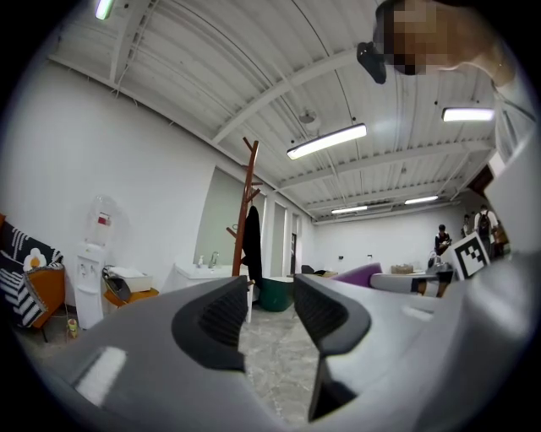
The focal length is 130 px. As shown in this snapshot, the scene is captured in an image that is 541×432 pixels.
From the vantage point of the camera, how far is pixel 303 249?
3947 millimetres

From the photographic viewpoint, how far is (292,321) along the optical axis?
64.10 inches

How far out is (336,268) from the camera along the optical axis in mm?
4238

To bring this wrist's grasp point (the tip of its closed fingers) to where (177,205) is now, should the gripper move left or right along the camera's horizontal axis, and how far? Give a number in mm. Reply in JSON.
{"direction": "left", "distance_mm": 1273}

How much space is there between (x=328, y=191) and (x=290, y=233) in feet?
5.308

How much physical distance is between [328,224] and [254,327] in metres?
4.368

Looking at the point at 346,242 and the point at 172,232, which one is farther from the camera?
the point at 346,242

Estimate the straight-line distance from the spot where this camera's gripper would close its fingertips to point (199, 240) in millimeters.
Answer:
1945

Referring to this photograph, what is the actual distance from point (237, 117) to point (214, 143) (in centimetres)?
63.0

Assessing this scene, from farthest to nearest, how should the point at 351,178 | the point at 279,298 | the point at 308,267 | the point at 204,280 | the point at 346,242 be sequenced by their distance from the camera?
1. the point at 346,242
2. the point at 308,267
3. the point at 351,178
4. the point at 279,298
5. the point at 204,280

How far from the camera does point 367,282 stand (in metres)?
0.163

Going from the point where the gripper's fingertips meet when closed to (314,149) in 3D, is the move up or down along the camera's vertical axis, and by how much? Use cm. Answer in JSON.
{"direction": "up", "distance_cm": 98.0}

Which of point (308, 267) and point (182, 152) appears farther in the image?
point (308, 267)

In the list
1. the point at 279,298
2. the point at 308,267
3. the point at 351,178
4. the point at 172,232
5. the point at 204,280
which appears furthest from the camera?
the point at 308,267

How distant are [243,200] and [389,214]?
5.134 meters

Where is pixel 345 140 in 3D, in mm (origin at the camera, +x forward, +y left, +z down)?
(1403, -947, -975)

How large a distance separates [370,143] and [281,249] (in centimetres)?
310.5

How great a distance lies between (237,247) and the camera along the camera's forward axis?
0.512 m

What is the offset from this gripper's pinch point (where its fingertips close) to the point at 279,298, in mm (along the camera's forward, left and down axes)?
(1892, -100, 1433)

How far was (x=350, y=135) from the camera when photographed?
51.75 inches

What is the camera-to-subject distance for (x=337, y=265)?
4.253 metres

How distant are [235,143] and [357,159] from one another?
7.597 ft

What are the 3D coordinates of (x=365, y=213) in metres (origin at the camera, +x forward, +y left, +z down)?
(3.994, -3.321, -0.047)

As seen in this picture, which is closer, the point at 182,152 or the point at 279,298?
the point at 182,152

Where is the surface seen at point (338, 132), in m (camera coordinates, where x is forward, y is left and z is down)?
(1.333, -0.819, -1.027)

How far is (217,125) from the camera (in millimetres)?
1652

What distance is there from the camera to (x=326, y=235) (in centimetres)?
474.0
